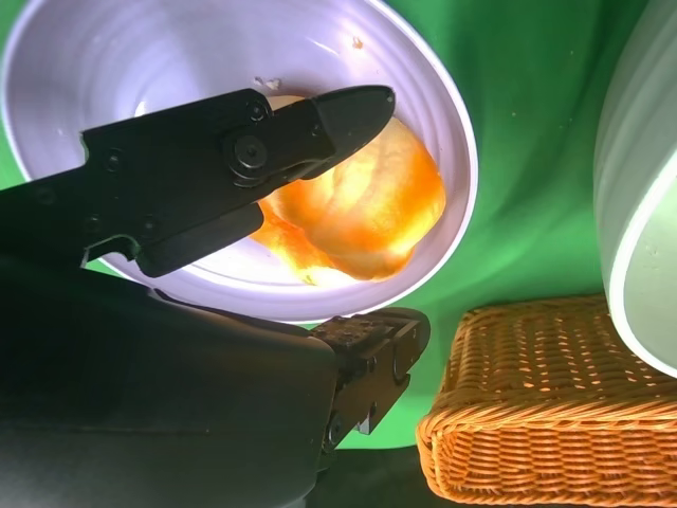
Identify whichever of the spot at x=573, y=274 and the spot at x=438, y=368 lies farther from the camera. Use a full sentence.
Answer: Between the spot at x=438, y=368 and the spot at x=573, y=274, the one that lies farther from the camera is the spot at x=438, y=368.
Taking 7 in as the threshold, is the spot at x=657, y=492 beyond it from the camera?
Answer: yes
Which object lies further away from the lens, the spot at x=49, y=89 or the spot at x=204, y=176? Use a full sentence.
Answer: Comparing how far the spot at x=49, y=89 and the spot at x=204, y=176 are from the camera, the farther is the spot at x=49, y=89.
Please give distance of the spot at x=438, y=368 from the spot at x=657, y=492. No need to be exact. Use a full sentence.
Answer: Measured in 3D, the distance from the spot at x=438, y=368 to the spot at x=657, y=492 is 7 in.
